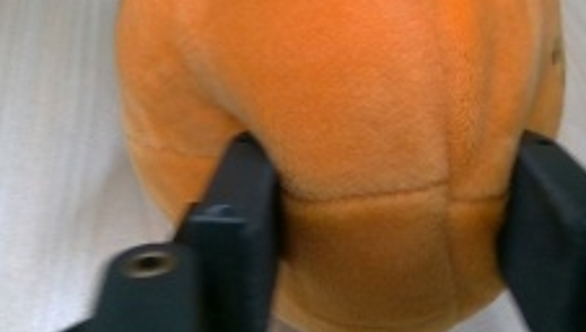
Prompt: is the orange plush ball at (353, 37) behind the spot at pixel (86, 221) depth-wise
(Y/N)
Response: N

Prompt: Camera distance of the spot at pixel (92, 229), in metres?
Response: 0.186 m

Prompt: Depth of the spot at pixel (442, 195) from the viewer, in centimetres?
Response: 8.1 cm

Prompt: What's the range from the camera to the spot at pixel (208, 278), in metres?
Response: 0.072 m

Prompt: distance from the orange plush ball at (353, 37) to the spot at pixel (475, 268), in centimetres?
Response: 4.2 cm

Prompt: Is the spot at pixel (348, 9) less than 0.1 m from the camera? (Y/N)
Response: Y

